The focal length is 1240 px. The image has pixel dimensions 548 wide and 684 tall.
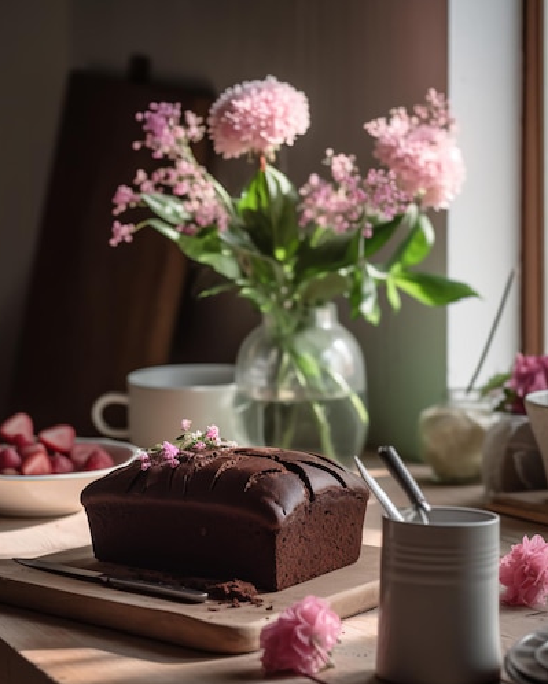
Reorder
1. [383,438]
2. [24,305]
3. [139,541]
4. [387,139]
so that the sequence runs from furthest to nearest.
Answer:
1. [24,305]
2. [383,438]
3. [387,139]
4. [139,541]

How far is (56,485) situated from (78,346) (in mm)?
905

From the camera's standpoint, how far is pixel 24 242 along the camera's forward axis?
2.61 m

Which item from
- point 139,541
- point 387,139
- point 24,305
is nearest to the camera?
point 139,541

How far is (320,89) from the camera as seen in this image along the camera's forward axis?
6.90ft

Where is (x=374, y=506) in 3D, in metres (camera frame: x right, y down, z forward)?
(0.12, 0.20, 1.52)

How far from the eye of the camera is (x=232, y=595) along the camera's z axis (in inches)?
40.2

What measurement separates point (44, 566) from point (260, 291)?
0.67 metres

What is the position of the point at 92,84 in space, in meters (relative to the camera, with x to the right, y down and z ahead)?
(-0.36, -0.51, 2.49)

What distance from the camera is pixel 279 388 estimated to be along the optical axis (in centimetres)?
169

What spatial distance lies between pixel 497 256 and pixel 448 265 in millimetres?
91

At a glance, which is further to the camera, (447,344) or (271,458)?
(447,344)

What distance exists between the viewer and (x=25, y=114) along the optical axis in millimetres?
2599

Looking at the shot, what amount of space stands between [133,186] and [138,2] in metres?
0.43

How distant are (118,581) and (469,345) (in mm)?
944

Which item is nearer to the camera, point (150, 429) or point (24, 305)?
point (150, 429)

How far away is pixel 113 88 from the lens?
2.43 m

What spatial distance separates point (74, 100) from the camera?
251 centimetres

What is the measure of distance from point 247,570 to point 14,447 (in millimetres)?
560

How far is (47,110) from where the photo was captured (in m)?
2.61

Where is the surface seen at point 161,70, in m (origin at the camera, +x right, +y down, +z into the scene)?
(-0.22, -0.53, 2.44)

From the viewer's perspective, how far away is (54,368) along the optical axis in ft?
7.66
